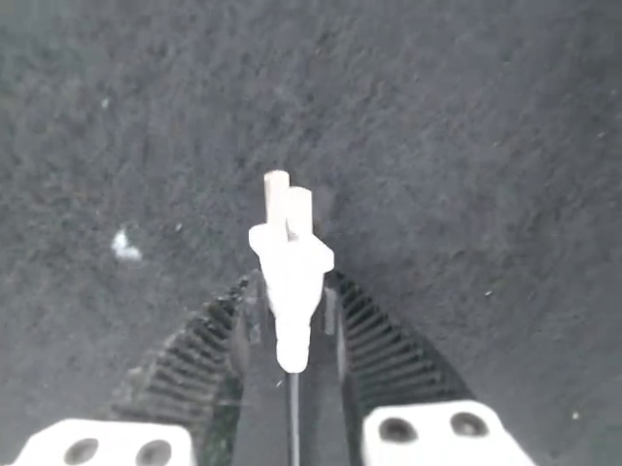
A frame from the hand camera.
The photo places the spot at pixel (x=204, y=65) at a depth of 10.1 cm.
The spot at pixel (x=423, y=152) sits 11.0 cm from the camera.
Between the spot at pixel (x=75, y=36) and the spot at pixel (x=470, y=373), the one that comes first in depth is the spot at pixel (x=75, y=36).
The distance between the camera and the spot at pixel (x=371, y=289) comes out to 12.4 cm.
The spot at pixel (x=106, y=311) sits 12.4 cm from the camera.
